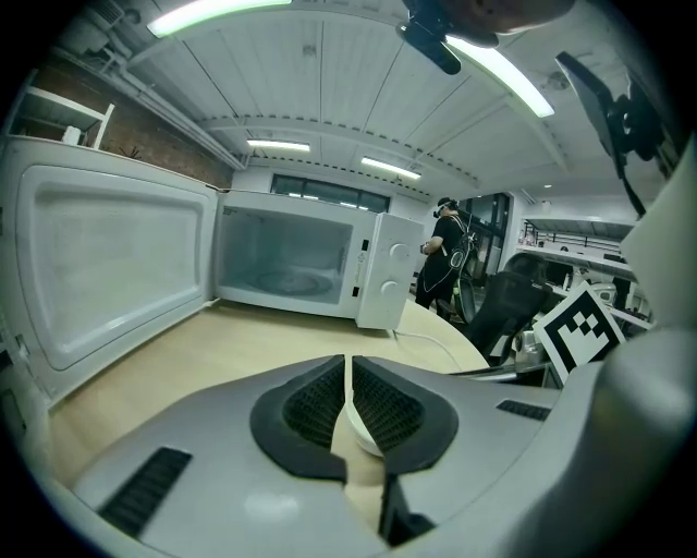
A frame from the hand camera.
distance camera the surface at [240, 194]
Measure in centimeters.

27.8 cm.

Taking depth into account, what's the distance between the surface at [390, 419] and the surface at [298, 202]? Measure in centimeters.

Looks like 34.5 cm.

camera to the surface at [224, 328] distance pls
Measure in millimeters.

Somewhere near 256 mm.

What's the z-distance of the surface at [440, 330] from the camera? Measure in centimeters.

Roughly 43.7 cm from the viewpoint.

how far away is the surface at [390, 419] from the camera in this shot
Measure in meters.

Somewhere near 0.069 m.

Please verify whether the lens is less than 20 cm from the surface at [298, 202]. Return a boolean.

False

